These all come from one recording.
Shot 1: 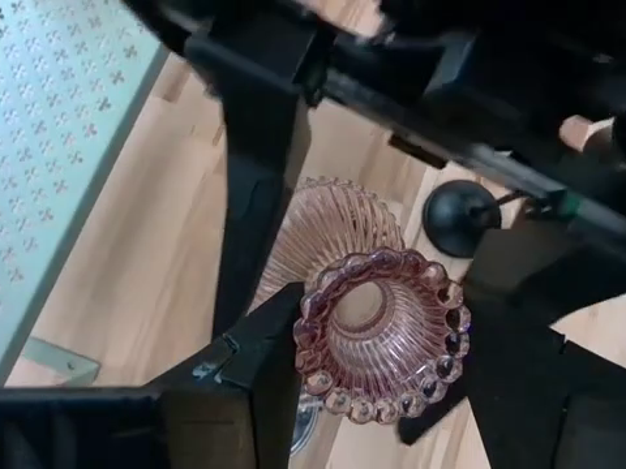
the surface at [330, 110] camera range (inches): 14.8
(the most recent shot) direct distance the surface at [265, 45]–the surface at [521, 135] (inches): 2.6
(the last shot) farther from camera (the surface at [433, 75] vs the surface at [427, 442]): surface at [427, 442]
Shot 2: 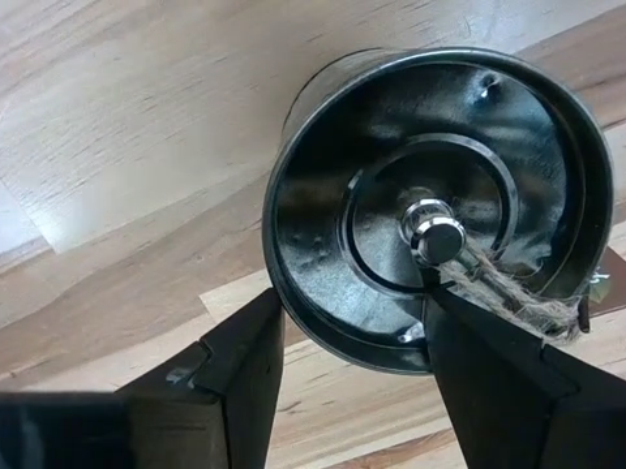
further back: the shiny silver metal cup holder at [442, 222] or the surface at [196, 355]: shiny silver metal cup holder at [442, 222]
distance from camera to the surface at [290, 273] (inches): 4.2
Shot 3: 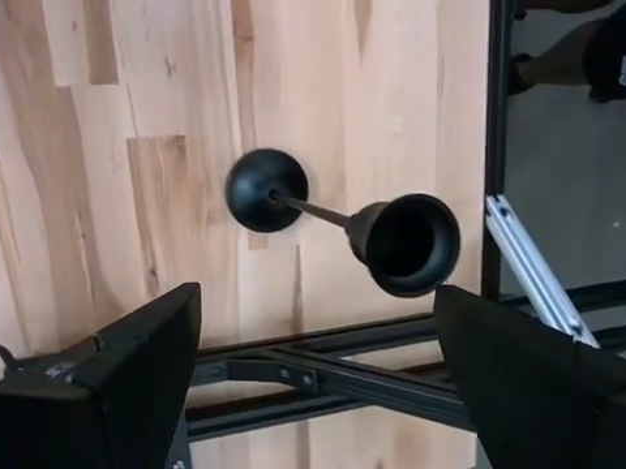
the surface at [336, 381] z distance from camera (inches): 12.6
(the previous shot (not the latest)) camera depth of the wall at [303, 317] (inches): 4.2
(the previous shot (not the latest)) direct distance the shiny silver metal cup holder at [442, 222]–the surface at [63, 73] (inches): 5.2
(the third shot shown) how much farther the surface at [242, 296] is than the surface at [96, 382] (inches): 11.9
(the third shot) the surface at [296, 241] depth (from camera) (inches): 14.5
